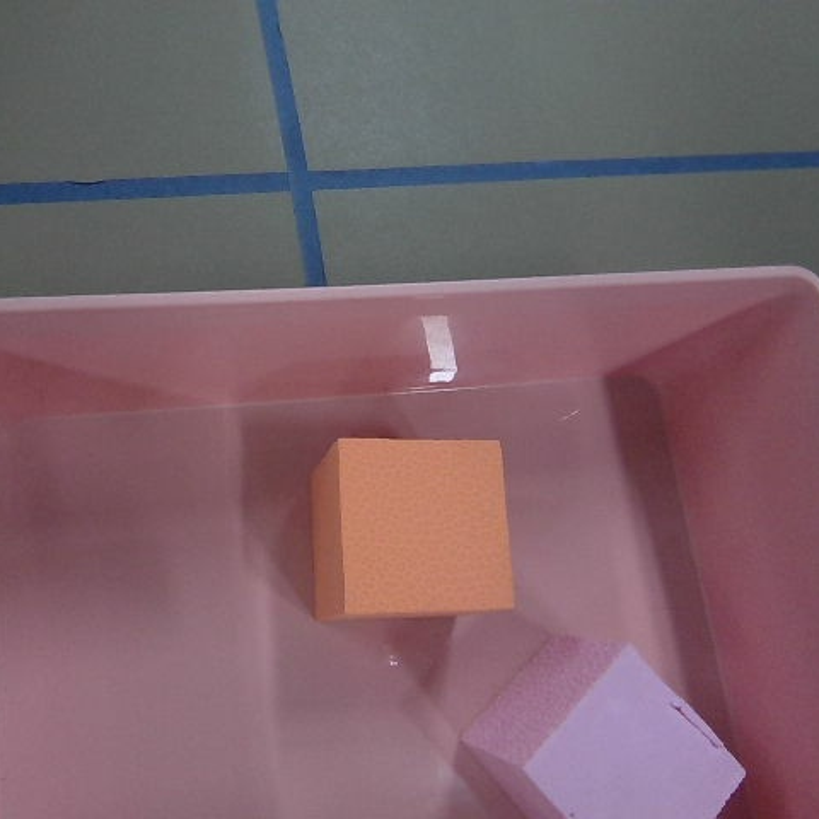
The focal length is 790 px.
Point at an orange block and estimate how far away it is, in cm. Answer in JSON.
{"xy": [410, 512], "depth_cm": 28.2}
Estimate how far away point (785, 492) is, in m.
0.316
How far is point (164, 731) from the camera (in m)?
0.303
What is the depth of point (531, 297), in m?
0.279
